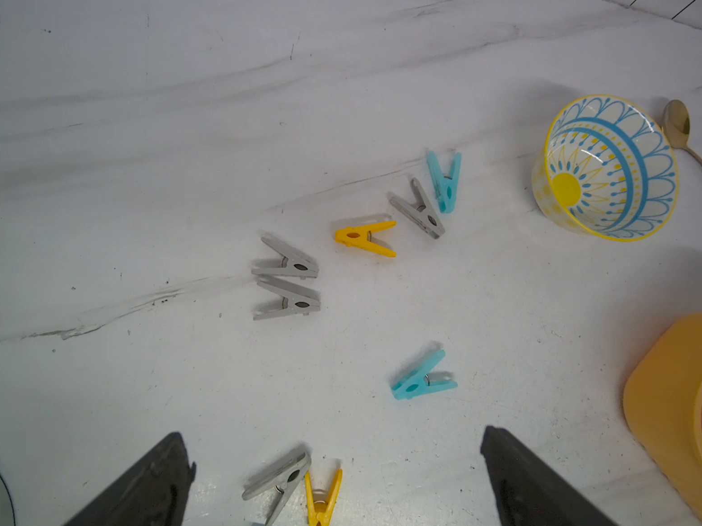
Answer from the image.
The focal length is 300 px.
1. After a quarter turn clockwise of the image, which of the grey peg near (420,212) or the yellow peg near (318,508) lies closer to the right edge?
The grey peg
2. Rotate this image 180 degrees: would the grey peg near (420,212) then appear lower than the yellow peg near (318,508)?
Yes
